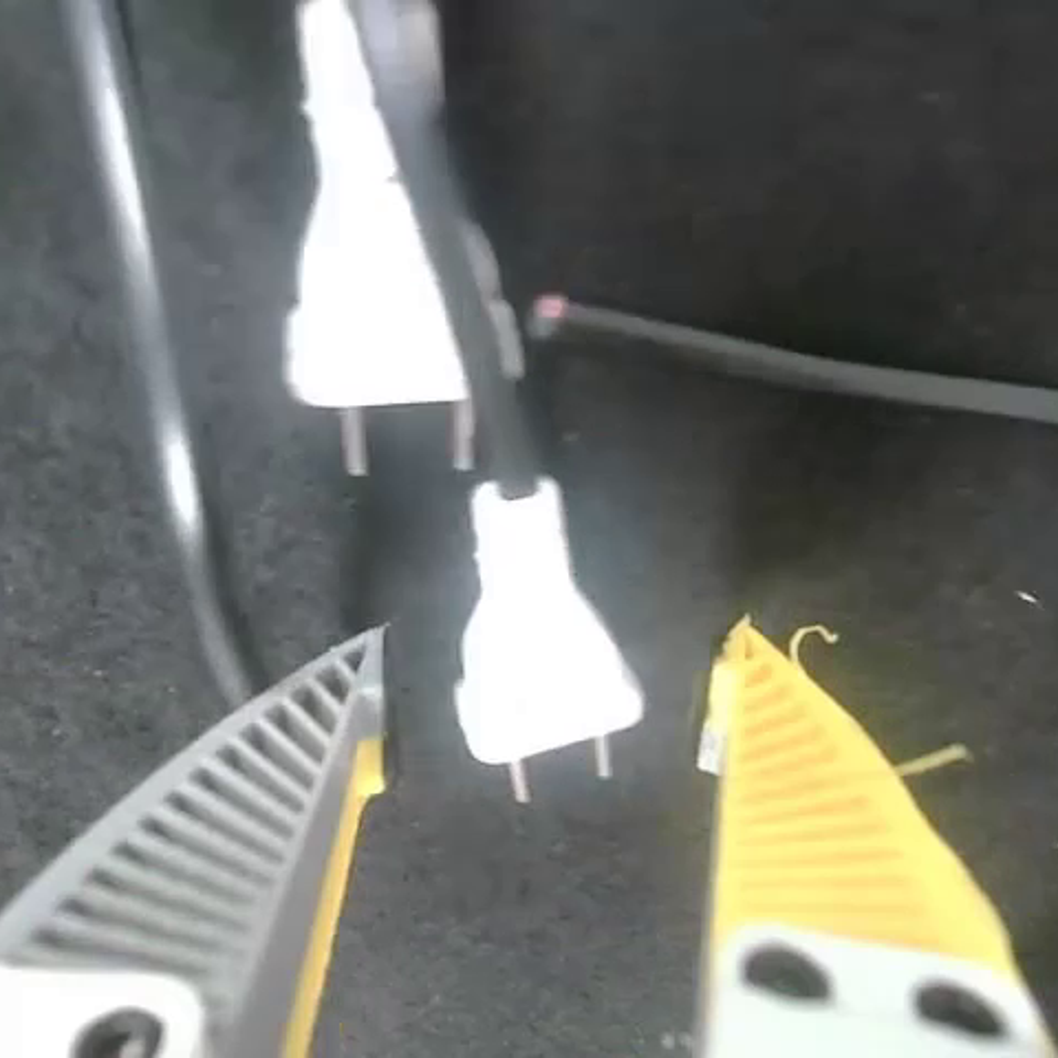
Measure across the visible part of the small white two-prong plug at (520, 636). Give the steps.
Physical span: about 3.1 cm
Endpoints: (472, 519), (566, 745)
Span in the image = sqrt((566 - 472)^2 + (745 - 519)^2) = 245 px
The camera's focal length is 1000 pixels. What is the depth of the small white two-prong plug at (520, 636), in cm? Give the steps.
Distance from the camera = focal length * physical span / span in the image = 1000 * 3.1 / 245 = 12.7 cm
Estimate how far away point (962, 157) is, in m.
0.11
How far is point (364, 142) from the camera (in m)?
0.09
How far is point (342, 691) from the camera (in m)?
0.11
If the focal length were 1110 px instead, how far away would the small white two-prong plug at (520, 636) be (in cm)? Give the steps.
Distance from the camera = focal length * physical span / span in the image = 1110 * 3.1 / 245 = 14.0 cm
